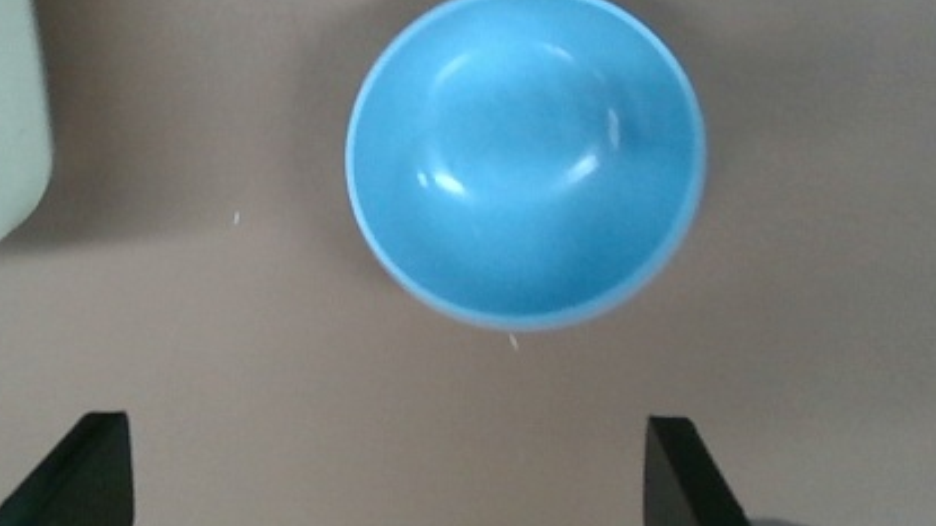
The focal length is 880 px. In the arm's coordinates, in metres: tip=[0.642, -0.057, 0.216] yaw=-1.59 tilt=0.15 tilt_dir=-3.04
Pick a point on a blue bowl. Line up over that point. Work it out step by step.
Blue bowl: at (528, 138)
Going straight down, the gripper lands at: (407, 176)
Offset right in the image ≈ 0.051 m
Offset up in the image ≈ 0.012 m
Image right, in the arm's axes = (cos(yaw), sin(yaw)) = (cos(-1.59), sin(-1.59)) = (-0.019, -1.000)
Image up, in the arm's axes = (-sin(yaw), cos(yaw)) = (1.000, -0.019)
Move = offset right · image right + offset up · image up = 0.051 · (-0.019, -1.000) + 0.012 · (1.000, -0.019) = (0.011, -0.051) m
Goal = tip + move = (0.642, -0.057) + (0.011, -0.051) = (0.653, -0.108) m
Length of the move = √(0.011² + (-0.051)²) = 0.052 m
Lined up to begin with (within 0.02 m)? 0.052 ≥ 0.02, so no
